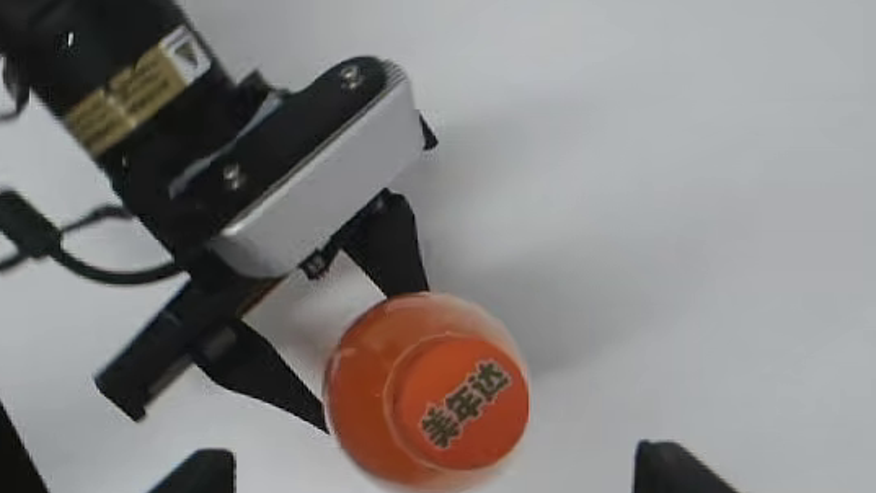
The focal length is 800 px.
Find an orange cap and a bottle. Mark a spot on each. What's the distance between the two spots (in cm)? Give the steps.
Orange cap: pixel (457, 410), depth ≈ 17.1 cm
Bottle: pixel (424, 374), depth ≈ 17.3 cm
Difference in the image plane ≈ 1.0 cm
Depth difference = 17.3 - 17.1 = 0.2 cm
Distance = √(difference in the image plane² + depth difference²) = √(1.0² + 0.2²) = 1.0 cm
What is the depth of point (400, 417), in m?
0.172
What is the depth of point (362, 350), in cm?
21.4
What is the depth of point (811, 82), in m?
0.447
